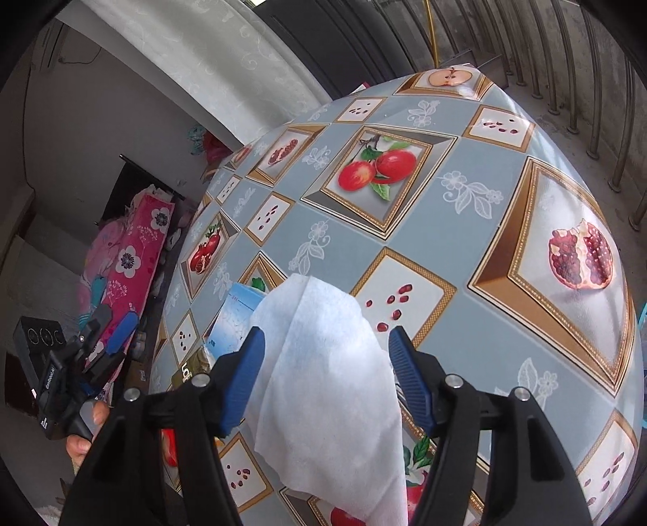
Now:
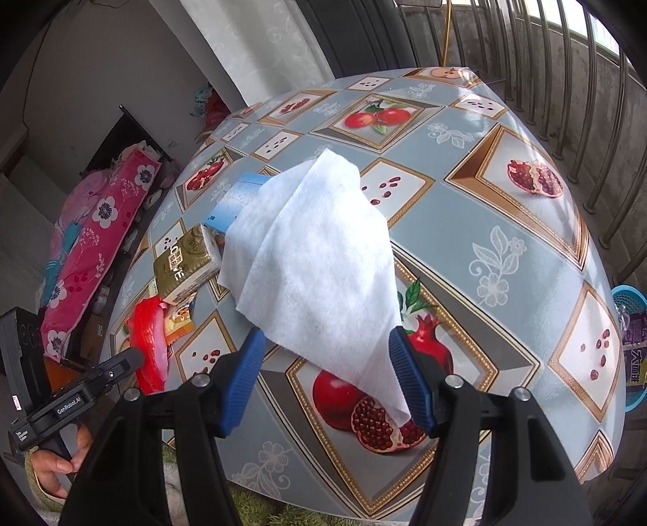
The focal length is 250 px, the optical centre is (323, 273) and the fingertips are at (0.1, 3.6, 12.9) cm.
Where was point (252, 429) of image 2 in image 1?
out of view
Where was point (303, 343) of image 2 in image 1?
[317, 490]
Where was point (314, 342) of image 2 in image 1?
[326, 490]
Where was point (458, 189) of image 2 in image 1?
[485, 302]
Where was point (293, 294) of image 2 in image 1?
[300, 457]
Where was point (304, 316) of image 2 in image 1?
[314, 471]
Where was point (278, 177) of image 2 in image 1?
[268, 302]
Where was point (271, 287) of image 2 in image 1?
[280, 448]
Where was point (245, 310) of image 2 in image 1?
[263, 454]
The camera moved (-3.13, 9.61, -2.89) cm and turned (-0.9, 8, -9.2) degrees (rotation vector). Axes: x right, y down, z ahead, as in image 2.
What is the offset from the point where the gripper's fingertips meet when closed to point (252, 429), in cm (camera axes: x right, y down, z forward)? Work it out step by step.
Same point in image 1: out of view, so can't triangulate
Depth by eye ≈ 13.8 cm
Right of the camera ≈ -4.8 cm
Down from the camera ≈ 10.4 cm
Offset = (right, down, depth) − fingertips = (-4.8, 10.4, 13.8) − (0.1, 3.6, 12.9) = (-4.9, 6.8, 0.9) cm
Would closing now pinch that exact spot? no
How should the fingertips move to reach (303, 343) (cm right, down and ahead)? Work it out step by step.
Same point in image 1: (317, 490)
Lens distortion: too large to triangulate
Depth by eye ≈ 14.6 cm
Right of the camera = (x − centre x) × depth ÷ focal length = (303 − 323) × 14.6 ÷ 250 = -1.2 cm
Down from the camera = (y − centre y) × depth ÷ focal length = (343 − 273) × 14.6 ÷ 250 = 4.1 cm
Offset = (right, down, depth) − fingertips = (-1.2, 4.1, 14.6) − (0.1, 3.6, 12.9) = (-1.3, 0.5, 1.7) cm
Would closing now pinch that exact spot? maybe
